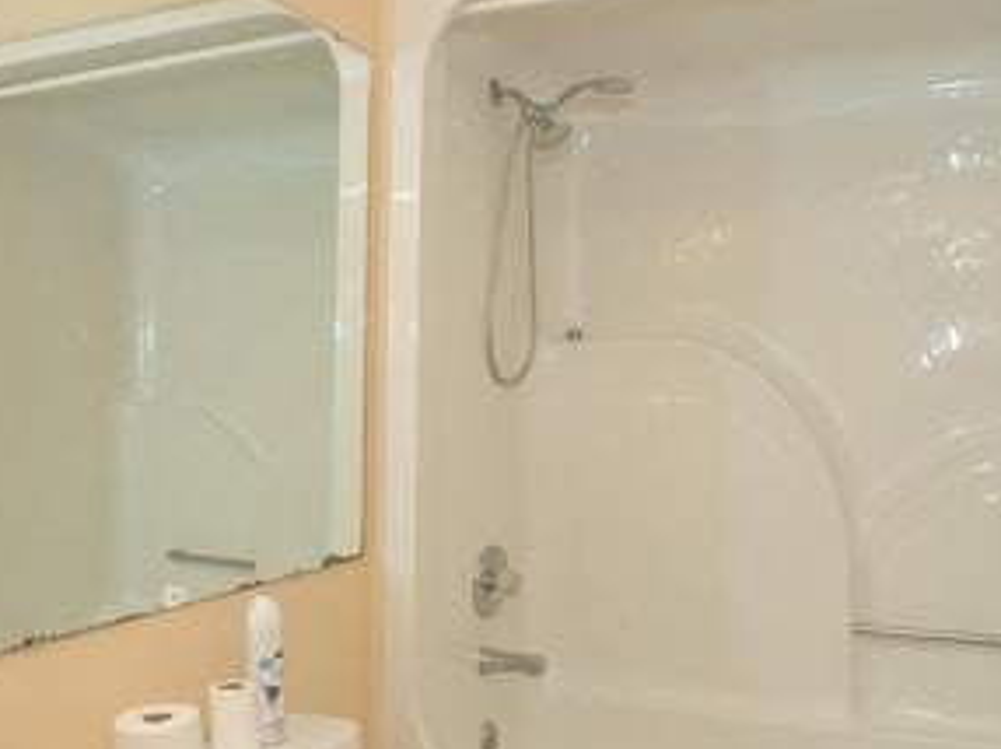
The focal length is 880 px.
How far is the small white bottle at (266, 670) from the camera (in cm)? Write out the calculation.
Opposite edges: (263, 594), (268, 746)
True size ≈ 22.3 cm
Size in pixels = √((268 − 263)² + (746 − 594)²) = 152 px
Distance from the camera = focal length × true size ÷ size in pixels = 880 × 22.3 ÷ 152 = 129.1 cm
